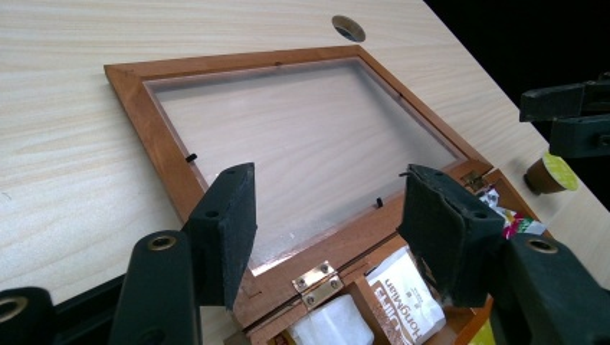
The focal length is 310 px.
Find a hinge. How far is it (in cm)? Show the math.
Pixel: (318, 283)
Edges: (310, 271), (327, 298)
Size in the image = √((327 − 310)² + (298 − 271)²) = 32 px
Real size ≈ 1.5 cm
Depth = focal length × real size / size in the image = 310 × 1.5 / 32 = 14.5 cm
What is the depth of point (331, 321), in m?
0.159
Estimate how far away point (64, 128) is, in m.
0.194
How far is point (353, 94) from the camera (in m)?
0.333
